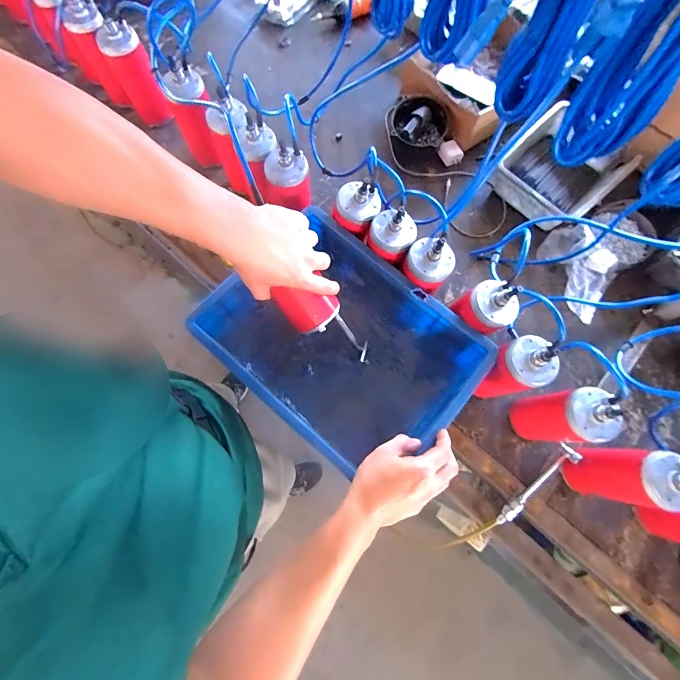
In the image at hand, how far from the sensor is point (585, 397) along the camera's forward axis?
47.2cm

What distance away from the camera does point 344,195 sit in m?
0.557

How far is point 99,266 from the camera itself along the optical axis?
152.8 cm

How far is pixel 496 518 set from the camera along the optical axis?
1.856 ft

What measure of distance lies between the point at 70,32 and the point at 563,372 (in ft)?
3.826

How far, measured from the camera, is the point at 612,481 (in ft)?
1.693

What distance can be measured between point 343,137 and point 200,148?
0.360m

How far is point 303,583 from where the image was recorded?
1.180ft

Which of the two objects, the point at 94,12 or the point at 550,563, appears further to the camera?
the point at 94,12

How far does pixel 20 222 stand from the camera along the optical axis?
145.5cm

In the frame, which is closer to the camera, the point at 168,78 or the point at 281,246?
the point at 281,246

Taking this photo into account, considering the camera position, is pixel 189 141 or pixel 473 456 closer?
pixel 473 456

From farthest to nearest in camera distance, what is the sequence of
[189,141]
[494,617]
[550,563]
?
[494,617] → [189,141] → [550,563]

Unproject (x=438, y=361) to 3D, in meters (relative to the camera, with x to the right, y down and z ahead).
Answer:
(0.170, 0.038, 0.578)

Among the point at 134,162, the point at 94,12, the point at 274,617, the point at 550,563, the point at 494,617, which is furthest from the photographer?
the point at 494,617

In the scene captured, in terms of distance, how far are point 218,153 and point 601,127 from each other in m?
0.795

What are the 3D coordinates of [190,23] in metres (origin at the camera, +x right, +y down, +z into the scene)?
(-0.257, -0.544, 0.579)

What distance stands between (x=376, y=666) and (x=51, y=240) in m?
2.328

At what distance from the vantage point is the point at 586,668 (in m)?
1.136

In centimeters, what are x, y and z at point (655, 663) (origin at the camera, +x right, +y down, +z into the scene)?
(50.3, 51.6, 53.8)

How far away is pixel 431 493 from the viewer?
1.368 ft

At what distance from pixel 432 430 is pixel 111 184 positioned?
0.459 m

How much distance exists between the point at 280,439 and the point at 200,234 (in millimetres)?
1022
